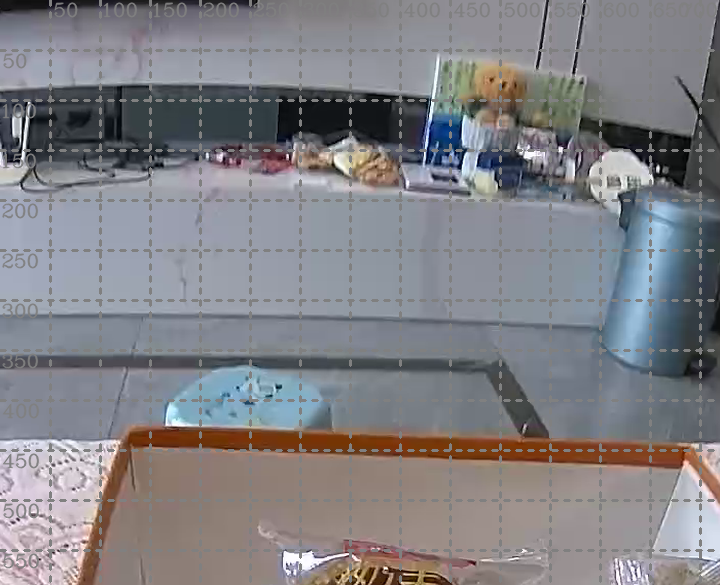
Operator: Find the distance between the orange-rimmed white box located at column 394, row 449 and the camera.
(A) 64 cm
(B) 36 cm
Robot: (B)
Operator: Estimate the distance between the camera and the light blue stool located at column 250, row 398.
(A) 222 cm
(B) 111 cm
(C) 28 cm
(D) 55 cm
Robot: (B)
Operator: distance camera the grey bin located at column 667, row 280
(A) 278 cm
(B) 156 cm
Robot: (B)
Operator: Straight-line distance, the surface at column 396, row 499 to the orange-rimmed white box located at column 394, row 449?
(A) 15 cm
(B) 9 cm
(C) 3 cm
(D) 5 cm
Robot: (C)
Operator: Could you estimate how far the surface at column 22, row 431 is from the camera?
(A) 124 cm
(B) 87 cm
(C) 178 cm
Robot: (A)
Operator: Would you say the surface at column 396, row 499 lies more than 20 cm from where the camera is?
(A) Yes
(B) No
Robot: (A)
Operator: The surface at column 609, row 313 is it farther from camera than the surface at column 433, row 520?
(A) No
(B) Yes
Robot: (B)
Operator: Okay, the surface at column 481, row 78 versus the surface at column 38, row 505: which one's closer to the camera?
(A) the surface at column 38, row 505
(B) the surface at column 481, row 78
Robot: (A)
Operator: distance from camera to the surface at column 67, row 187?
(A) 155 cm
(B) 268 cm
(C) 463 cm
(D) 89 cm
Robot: (A)
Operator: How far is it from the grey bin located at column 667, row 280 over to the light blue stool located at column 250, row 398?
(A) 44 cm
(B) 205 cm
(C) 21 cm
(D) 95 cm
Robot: (D)
